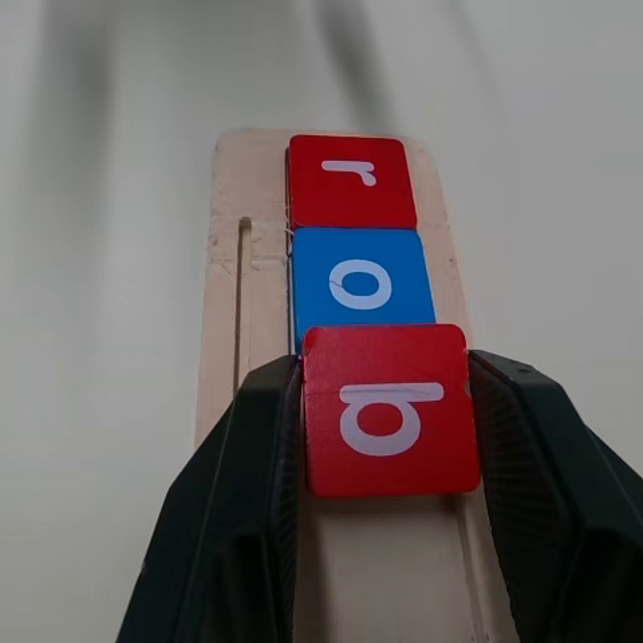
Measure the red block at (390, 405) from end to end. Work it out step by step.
Actual size ≈ 2.9 cm
Opposite edges: (387, 327), (394, 494)
Apparent size = √((394 − 387)² + (494 − 327)²) = 167 px
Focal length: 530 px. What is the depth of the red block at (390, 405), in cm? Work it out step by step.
Depth = focal length × actual size / apparent size = 530 × 2.9 / 167 = 9.2 cm
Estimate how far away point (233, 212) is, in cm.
12.8
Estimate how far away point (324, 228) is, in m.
0.12
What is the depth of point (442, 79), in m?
0.17
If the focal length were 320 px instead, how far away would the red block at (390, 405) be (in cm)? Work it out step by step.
Depth = focal length × actual size / apparent size = 320 × 2.9 / 167 = 5.6 cm
